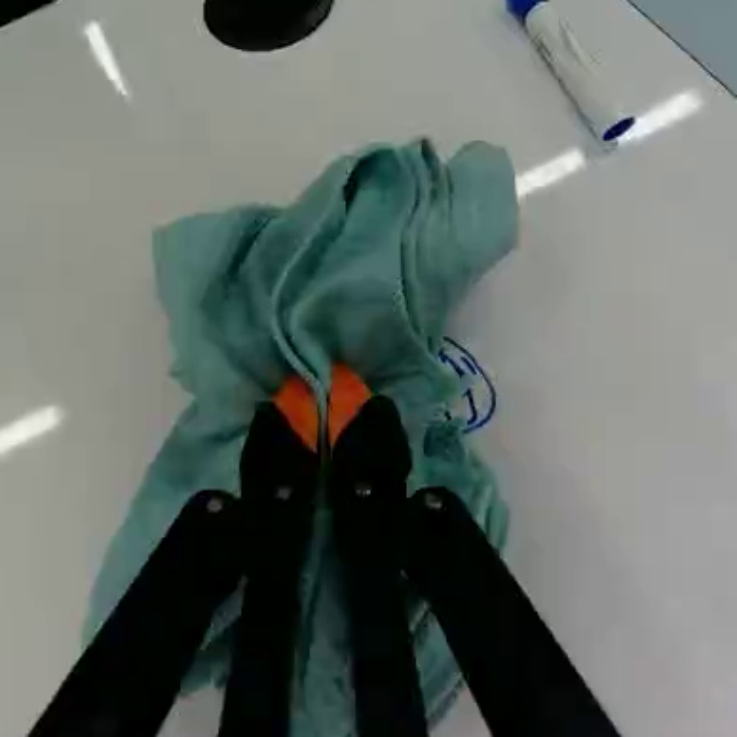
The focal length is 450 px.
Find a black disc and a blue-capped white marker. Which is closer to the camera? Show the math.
Black disc: pixel (266, 2), depth ≈ 30.7 cm
Blue-capped white marker: pixel (574, 65), depth ≈ 25.4 cm
Compare the depths: 25.4 < 30.7
Answer: blue-capped white marker
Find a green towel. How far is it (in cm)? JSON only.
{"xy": [350, 274], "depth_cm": 14.4}
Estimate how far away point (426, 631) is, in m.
0.14
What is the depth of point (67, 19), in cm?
32.5
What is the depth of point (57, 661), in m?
0.19
